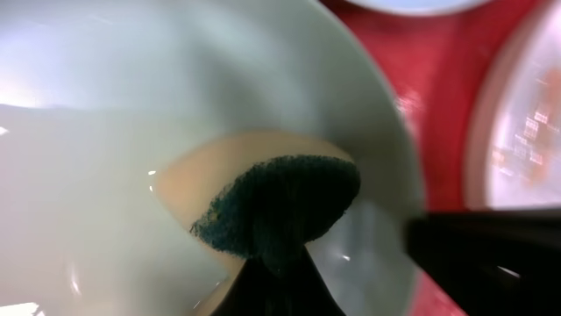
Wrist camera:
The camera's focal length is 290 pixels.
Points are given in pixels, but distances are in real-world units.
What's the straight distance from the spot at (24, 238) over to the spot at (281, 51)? 9 cm.
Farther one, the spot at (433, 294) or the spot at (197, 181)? The spot at (433, 294).
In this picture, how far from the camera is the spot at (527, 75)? 14 cm.
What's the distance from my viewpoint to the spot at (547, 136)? 16 cm.
